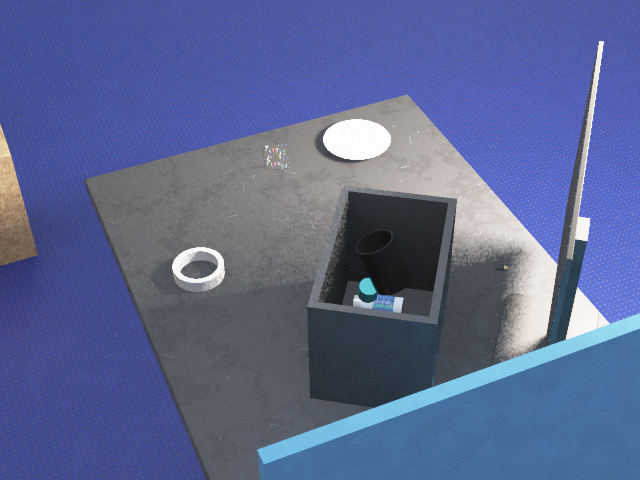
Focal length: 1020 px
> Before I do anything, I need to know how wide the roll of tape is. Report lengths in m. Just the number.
0.10
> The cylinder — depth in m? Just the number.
1.79
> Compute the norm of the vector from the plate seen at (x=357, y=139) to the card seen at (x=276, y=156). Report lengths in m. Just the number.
0.18
